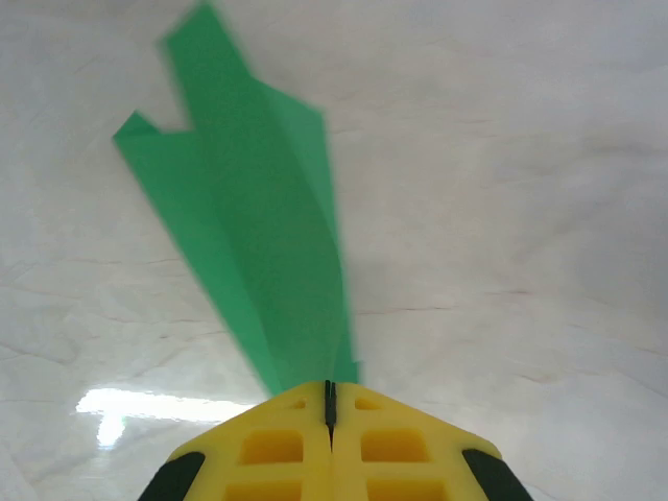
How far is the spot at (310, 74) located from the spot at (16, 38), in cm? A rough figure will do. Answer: 11 centimetres
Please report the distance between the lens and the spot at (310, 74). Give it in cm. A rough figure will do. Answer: 17 centimetres
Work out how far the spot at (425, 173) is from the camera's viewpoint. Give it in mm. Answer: 188 millimetres
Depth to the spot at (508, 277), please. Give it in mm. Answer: 206 millimetres
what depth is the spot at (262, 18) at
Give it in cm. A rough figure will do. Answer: 16 centimetres
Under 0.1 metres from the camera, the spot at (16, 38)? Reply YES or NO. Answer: NO
